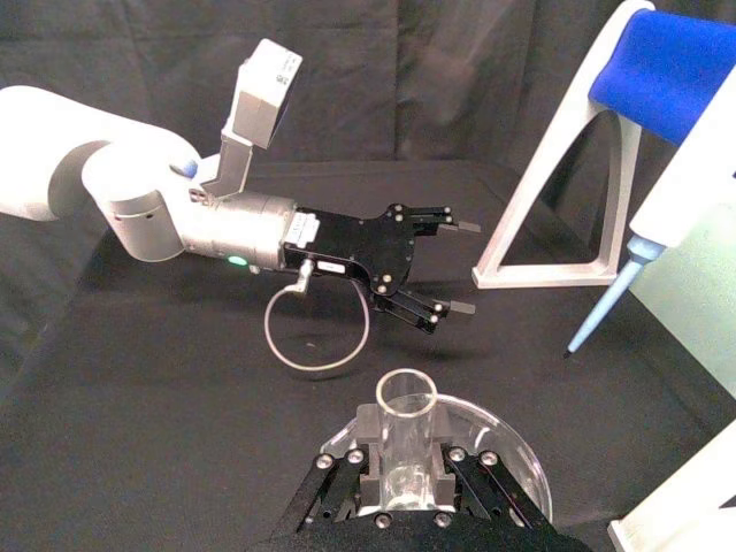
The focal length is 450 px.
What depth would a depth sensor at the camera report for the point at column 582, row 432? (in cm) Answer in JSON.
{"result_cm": 36.2}
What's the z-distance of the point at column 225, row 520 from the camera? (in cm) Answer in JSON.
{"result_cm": 28.9}
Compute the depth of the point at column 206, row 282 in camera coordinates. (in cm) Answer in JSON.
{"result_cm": 48.2}
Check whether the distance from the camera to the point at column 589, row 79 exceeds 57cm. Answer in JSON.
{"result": false}
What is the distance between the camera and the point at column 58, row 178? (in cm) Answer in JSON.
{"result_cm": 34.1}
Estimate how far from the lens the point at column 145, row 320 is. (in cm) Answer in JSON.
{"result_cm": 43.2}
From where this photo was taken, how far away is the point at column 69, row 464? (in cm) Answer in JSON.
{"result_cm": 31.5}
